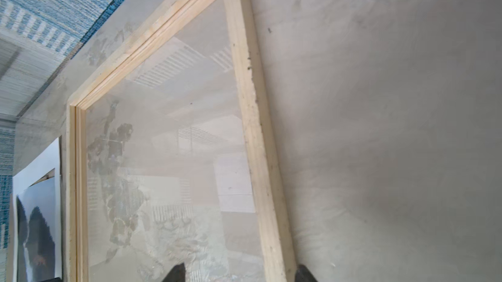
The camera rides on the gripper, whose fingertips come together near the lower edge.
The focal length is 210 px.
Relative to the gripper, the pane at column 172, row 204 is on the left.
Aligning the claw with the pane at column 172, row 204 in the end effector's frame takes 7 cm left and 4 cm down.
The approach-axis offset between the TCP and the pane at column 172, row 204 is 11 cm.
